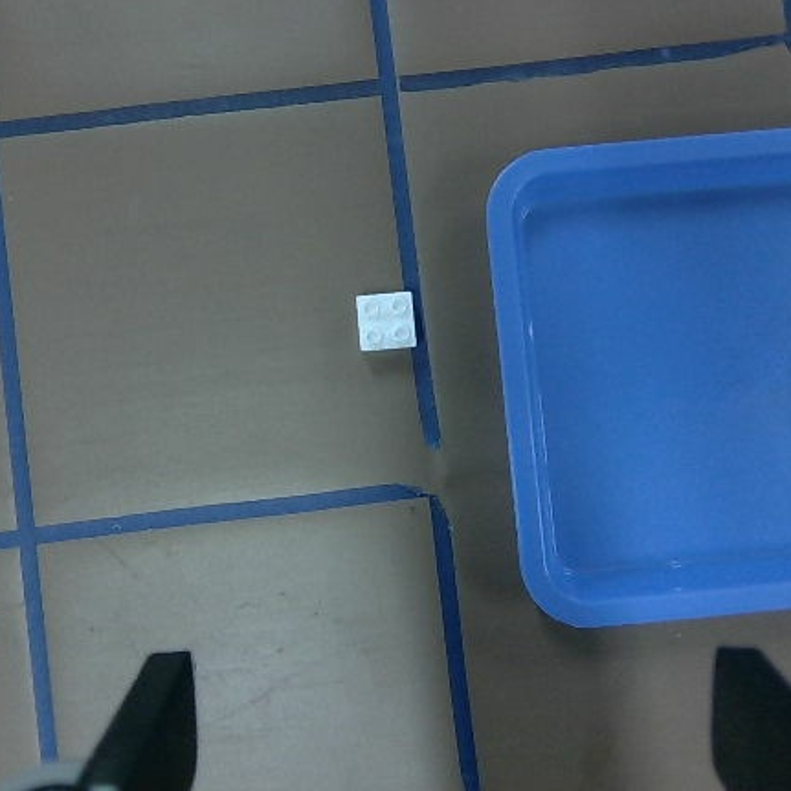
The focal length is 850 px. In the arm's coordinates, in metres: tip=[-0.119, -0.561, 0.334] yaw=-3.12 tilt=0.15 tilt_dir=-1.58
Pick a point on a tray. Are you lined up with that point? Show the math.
Tray: at (736, 312)
Going straight down, the gripper lands at: (412, 474)
Error right in the image ≈ 0.194 m
Error up in the image ≈ 0.093 m
Image right, in the arm's axes = (cos(yaw), sin(yaw)) = (cos(-3.12), sin(-3.12)) = (-1.000, -0.022)
Image up, in the arm's axes = (-sin(yaw), cos(yaw)) = (0.022, -1.000)
Move = error right × image right + error up × image up = 0.194 × (-1.000, -0.022) + 0.093 × (0.022, -1.000) = (-0.192, -0.097) m
New position = tip + move = (-0.119, -0.561) + (-0.192, -0.097) = (-0.311, -0.658) m
Distance to move = √((-0.192)² + (-0.097)²) = 0.215 m
Lined up (within 0.02 m)? 0.215 ≥ 0.02, so no
